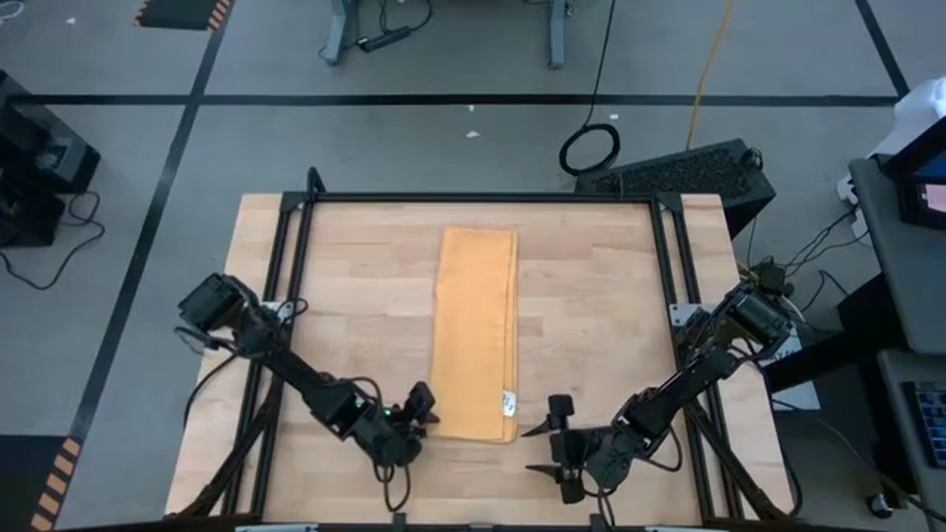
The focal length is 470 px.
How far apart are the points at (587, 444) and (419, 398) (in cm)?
31.0
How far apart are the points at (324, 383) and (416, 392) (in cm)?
18.8
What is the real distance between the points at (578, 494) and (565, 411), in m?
0.139
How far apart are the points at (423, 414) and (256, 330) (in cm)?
34.3
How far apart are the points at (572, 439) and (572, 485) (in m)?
0.085
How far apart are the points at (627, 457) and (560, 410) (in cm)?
16.4
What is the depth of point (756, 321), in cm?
65.0
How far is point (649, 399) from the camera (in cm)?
76.0
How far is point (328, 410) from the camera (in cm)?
75.7
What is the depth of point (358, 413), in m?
0.777
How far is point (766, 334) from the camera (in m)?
0.648
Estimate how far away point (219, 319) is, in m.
0.678
